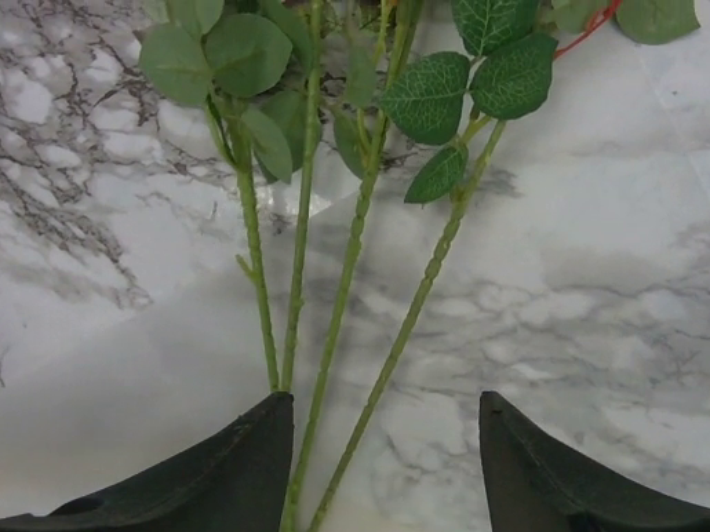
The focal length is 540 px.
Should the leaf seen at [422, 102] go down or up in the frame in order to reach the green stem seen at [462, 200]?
Down
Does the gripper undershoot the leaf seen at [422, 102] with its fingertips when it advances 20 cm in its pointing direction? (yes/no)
No
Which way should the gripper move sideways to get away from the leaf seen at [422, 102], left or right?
Left
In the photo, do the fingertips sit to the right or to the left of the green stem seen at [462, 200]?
Left
